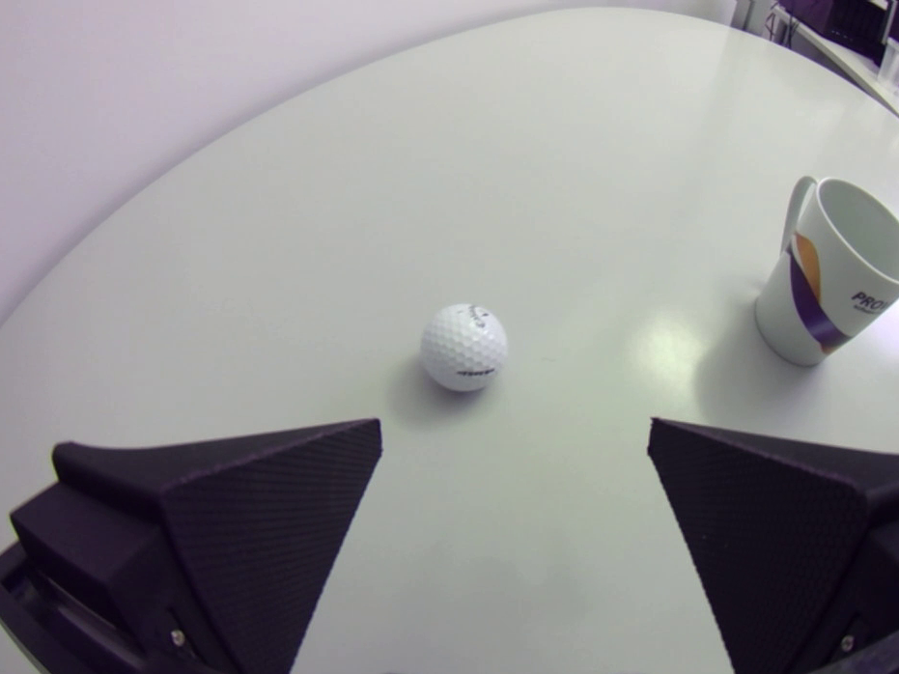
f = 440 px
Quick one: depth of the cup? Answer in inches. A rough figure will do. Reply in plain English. Its depth is about 7 in.
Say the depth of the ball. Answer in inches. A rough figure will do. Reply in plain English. Maybe 8 in.
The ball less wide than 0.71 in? no
